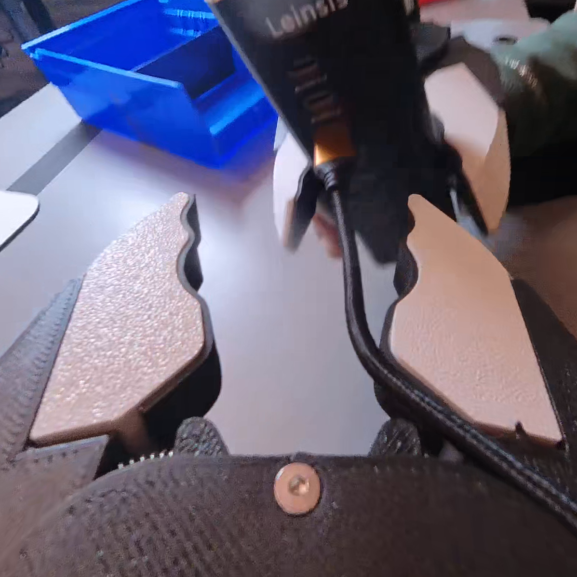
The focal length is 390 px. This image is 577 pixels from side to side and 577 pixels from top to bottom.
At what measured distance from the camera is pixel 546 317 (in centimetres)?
8.1

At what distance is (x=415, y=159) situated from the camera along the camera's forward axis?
0.439 feet

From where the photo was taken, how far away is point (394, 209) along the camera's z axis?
15.5cm

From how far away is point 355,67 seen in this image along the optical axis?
102mm

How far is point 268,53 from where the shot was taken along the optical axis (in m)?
0.10

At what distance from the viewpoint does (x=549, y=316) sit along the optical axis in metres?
0.08

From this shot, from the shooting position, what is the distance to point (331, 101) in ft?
0.37

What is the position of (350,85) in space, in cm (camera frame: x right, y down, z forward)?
(1.9, -6.2, 10.6)

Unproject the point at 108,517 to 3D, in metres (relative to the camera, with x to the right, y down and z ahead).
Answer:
(-0.021, 0.026, 0.053)

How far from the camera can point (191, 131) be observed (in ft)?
1.19

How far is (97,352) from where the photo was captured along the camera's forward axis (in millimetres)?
76

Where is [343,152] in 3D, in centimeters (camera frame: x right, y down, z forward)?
(2.0, -4.8, 12.7)
